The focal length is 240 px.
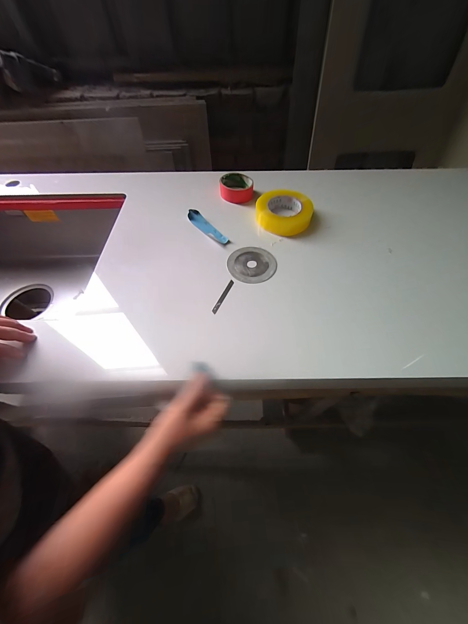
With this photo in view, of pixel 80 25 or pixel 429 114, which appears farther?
pixel 429 114

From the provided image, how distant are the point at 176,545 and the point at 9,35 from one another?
6.362 ft

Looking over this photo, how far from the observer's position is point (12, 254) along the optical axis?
0.750 m

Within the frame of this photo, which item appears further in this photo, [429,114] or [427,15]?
[429,114]

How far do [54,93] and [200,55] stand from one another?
640 mm

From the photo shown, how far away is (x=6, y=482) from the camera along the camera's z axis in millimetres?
411

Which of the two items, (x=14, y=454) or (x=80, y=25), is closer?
(x=14, y=454)

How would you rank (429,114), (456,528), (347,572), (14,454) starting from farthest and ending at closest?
(429,114) → (456,528) → (347,572) → (14,454)

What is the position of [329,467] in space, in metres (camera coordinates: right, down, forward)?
(0.406, 0.657, 1.017)

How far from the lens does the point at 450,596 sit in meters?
0.791

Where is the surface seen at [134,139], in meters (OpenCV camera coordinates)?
(-0.372, -0.652, 0.889)

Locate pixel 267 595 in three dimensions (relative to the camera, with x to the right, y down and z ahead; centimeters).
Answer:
(11.6, 95.6, 81.9)

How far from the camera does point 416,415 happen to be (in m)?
0.877

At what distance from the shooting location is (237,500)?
3.262 feet

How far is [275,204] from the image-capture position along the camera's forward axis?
1.878 feet

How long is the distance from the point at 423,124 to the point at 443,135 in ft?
0.380

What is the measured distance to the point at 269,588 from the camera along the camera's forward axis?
831 millimetres

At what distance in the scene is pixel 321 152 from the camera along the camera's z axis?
1.484 m

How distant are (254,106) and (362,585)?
173.9 cm

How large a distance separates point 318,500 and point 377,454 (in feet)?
1.017

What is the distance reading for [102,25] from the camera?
2.975 feet

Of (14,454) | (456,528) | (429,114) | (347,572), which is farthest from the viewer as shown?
(429,114)

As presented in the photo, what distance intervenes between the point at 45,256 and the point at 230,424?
851 mm
